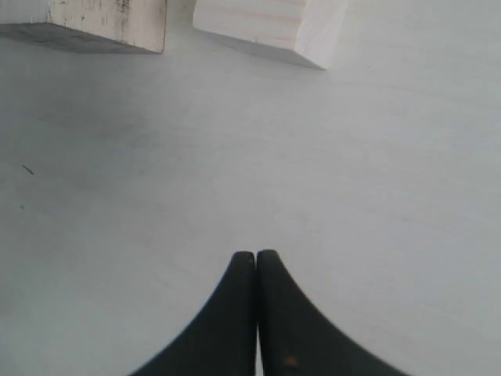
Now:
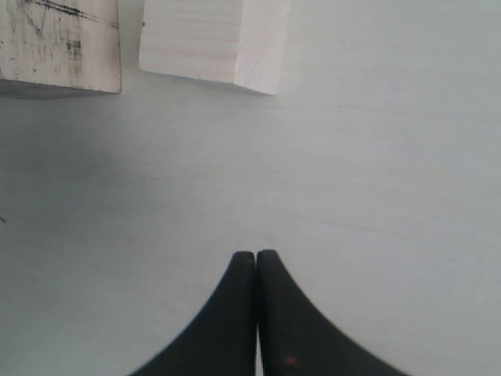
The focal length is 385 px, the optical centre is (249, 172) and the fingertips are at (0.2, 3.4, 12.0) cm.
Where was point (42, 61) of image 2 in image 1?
[91, 9]
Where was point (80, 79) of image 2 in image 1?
[125, 33]
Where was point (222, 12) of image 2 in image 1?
out of view
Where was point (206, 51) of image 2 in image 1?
[268, 13]
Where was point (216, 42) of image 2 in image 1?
[279, 4]
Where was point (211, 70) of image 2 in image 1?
[271, 34]
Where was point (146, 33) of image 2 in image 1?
out of view
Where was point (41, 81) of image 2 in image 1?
[88, 30]
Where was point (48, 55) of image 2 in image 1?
[97, 3]
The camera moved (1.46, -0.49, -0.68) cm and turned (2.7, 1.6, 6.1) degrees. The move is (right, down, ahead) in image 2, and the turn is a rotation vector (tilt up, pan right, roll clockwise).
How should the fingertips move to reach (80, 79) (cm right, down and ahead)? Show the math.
Same point in image 1: (125, 33)
Lens distortion: small
Corrected for the turn = (125, 33) rotated by (-2.7, -1.6, -6.1) degrees = (102, 66)
Disparity in x = 102 - 80 = 22 px
Pixels from centre = 102 - 249 = -147 px
Depth = (focal length · move right - pixels from centre · move ahead) / disparity = (385 · 1.46 - (-147) · (-0.68)) / 22 = (562.1 - 99.96) / 22 = 462.14 / 22 = 21.0 cm
Right of the camera = (x - centre x) · depth / focal length = (80 - 249) · 21.0 / 385 = -9.2 cm
Down from the camera = (y - centre y) · depth / focal length = (79 - 172) · 21.0 / 385 = -5.1 cm
Offset = (right, down, depth) - fingertips = (-9.2, -5.1, 21.0) - (0.2, 3.4, 12.0) = (-9.4, -8.5, 9.0) cm
Between the fingers? no
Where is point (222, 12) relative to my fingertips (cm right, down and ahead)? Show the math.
Same point in image 1: out of view, so can't triangulate
Estimated depth ≈ 15.7 cm
Right of the camera = (x - centre x) · depth / focal length = (222 - 249) · 15.7 / 385 = -1.1 cm
Down from the camera = (y - centre y) · depth / focal length = (12 - 172) · 15.7 / 385 = -6.5 cm
Offset = (right, down, depth) - fingertips = (-1.1, -6.5, 15.7) - (0.2, 3.4, 12.0) = (-1.3, -9.9, 3.7) cm
Between the fingers? no
